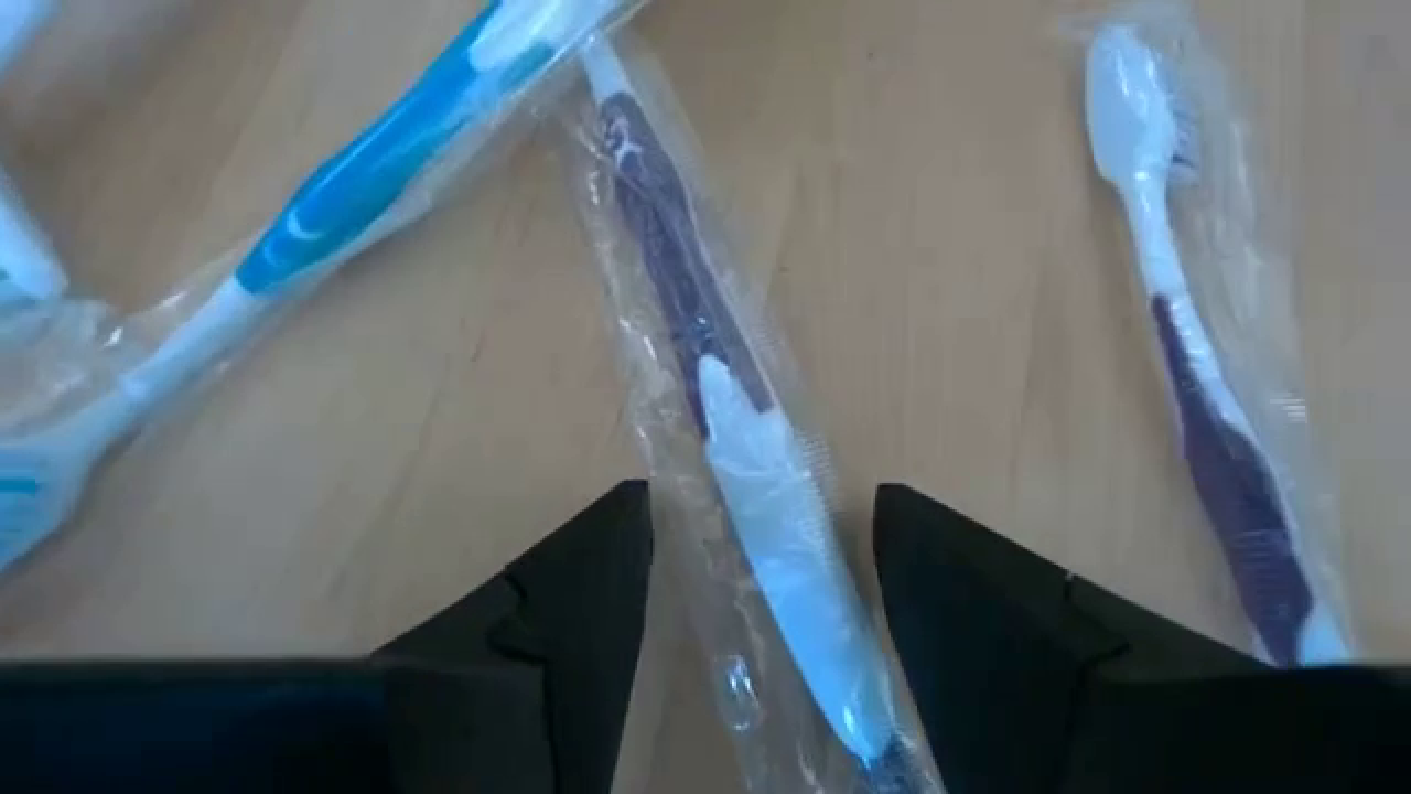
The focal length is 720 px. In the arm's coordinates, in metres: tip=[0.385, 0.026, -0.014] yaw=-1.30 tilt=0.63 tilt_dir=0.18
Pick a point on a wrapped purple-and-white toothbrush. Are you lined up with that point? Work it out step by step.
Wrapped purple-and-white toothbrush: pixel (728, 462)
Spot straight below the gripper: (771, 515)
Offset right in the picture ≈ -0.006 m
Offset up in the picture ≈ 0.008 m
Picture right, in the arm's axes = (cos(yaw), sin(yaw)) = (cos(-1.30), sin(-1.30)) = (0.267, -0.964)
Picture up, in the arm's axes = (-sin(yaw), cos(yaw)) = (0.964, 0.267)
Move = offset right × picture right + offset up × picture up = -0.006 × (0.267, -0.964) + 0.008 × (0.964, 0.267) = (0.006, 0.008) m
Goal = tip + move = (0.385, 0.026) + (0.006, 0.008) = (0.391, 0.034) m
Distance to move = √(0.006² + 0.008²) = 0.010 m
Lined up (within 0.02 m)? 0.010 < 0.02, so yes
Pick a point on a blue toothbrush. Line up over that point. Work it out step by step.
Blue toothbrush: pixel (362, 188)
Spot straight below the gripper: (771, 515)
Offset right in the picture ≈ -0.061 m
Offset up in the picture ≈ 0.046 m
Picture right, in the arm's axes = (cos(yaw), sin(yaw)) = (cos(-1.30), sin(-1.30)) = (0.267, -0.964)
Picture up, in the arm's axes = (-sin(yaw), cos(yaw)) = (0.964, 0.267)
Move = offset right × picture right + offset up × picture up = -0.061 × (0.267, -0.964) + 0.046 × (0.964, 0.267) = (0.028, 0.071) m
Goal = tip + move = (0.385, 0.026) + (0.028, 0.071) = (0.413, 0.097) m
Distance to move = √(0.028² + 0.071²) = 0.076 m
Lined up before the move (within 0.02 m)? 0.076 ≥ 0.02, so no
